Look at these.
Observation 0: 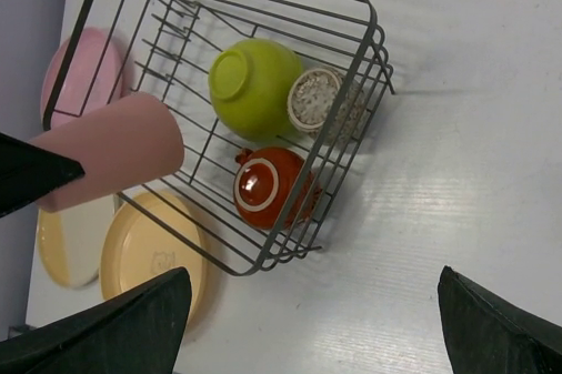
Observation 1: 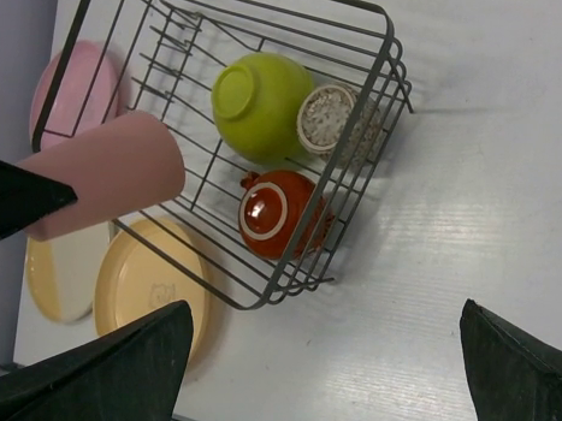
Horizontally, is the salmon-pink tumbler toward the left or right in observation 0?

left

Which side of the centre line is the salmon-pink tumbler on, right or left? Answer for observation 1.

left

